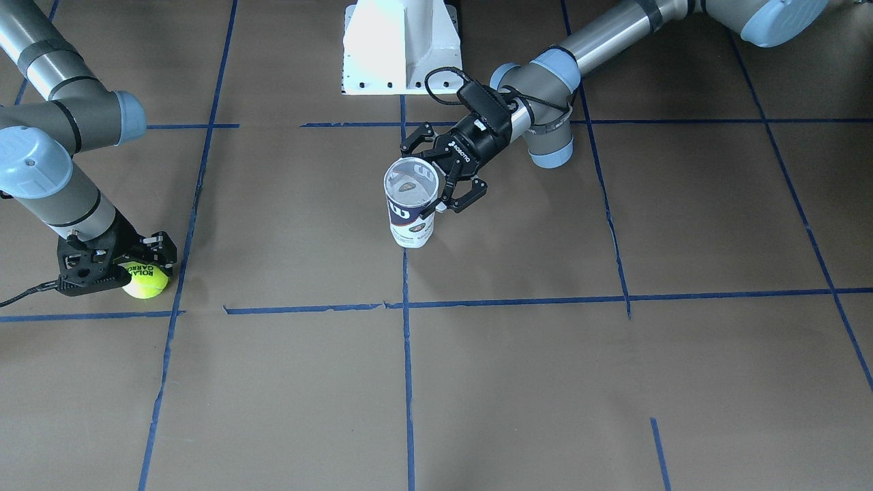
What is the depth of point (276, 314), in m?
0.817
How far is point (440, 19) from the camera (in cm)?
100.2
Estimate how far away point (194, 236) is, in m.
0.873
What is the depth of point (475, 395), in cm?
77.8
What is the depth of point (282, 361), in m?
0.786
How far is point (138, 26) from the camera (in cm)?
107.1
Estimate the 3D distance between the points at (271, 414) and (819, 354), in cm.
94.6
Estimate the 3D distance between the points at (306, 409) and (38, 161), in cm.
48.4
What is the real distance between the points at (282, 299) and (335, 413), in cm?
22.1
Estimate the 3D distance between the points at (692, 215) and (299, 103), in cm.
84.1
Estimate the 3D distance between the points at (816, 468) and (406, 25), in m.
1.053
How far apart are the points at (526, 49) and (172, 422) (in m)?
1.035
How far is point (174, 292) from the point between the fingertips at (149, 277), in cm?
4.8
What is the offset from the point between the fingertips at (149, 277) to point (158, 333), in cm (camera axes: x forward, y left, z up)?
-1.9, -2.7, -9.4
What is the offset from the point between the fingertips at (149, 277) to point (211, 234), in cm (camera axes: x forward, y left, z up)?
6.2, -7.6, 7.6
